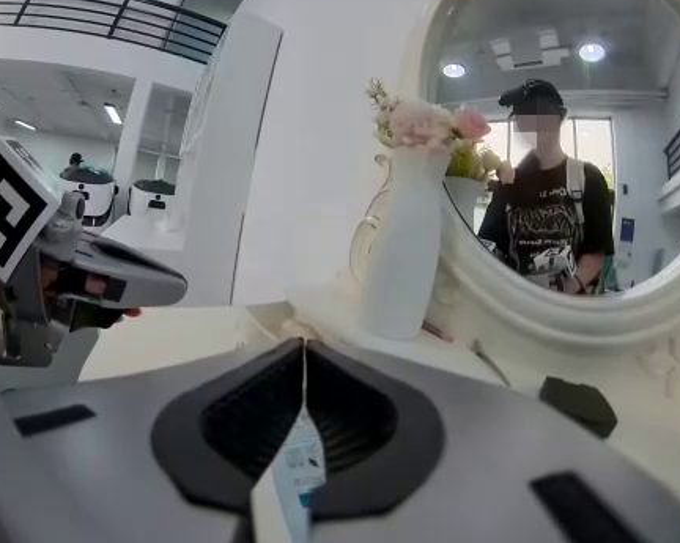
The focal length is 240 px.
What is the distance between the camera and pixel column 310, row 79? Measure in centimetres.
Roughly 59.5 centimetres from the viewpoint.
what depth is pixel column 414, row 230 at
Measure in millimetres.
272 millimetres from the camera.
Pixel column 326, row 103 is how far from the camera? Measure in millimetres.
Approximately 542 millimetres.
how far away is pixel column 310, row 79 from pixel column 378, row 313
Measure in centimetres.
Around 73.3 centimetres, point to point.
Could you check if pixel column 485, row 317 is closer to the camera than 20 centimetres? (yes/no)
No.
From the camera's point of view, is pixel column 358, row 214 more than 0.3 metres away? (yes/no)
Yes.
